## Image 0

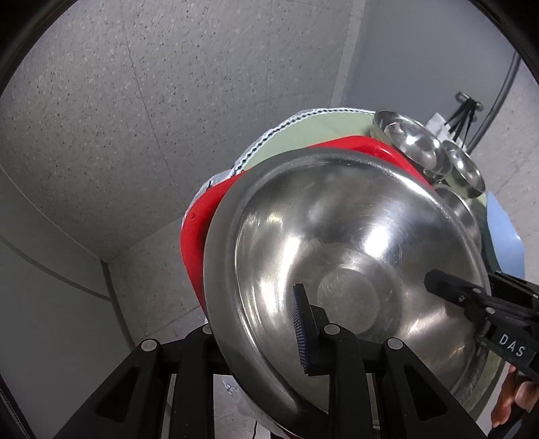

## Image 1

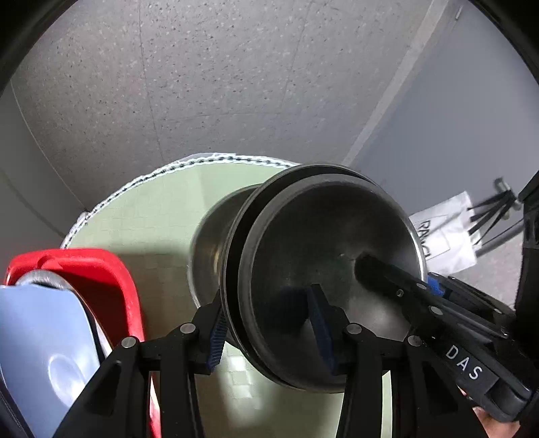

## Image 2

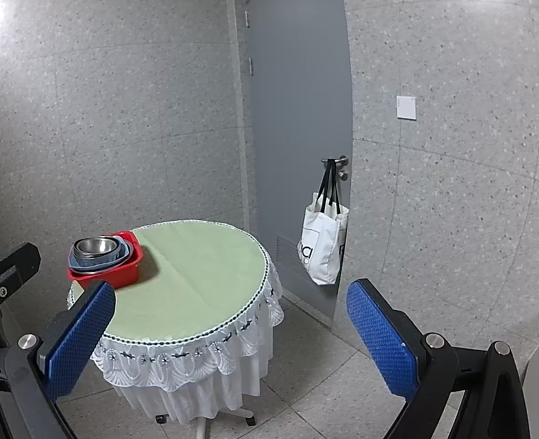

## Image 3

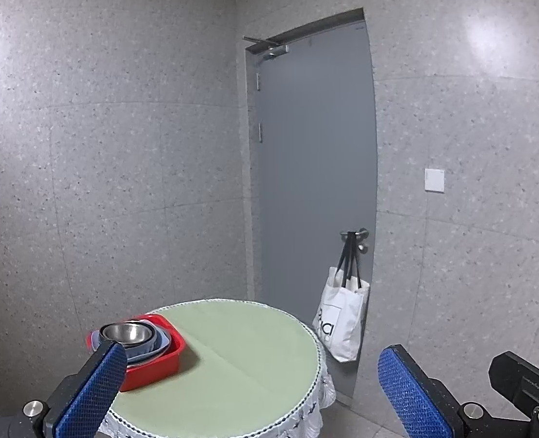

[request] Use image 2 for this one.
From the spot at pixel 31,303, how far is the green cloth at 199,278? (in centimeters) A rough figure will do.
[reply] 129 centimetres.
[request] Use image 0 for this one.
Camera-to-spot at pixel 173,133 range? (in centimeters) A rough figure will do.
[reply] 68 centimetres.
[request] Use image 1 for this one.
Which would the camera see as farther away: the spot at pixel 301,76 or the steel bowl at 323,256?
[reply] The spot at pixel 301,76.
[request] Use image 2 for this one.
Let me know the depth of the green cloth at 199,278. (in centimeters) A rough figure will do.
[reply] 64 centimetres.
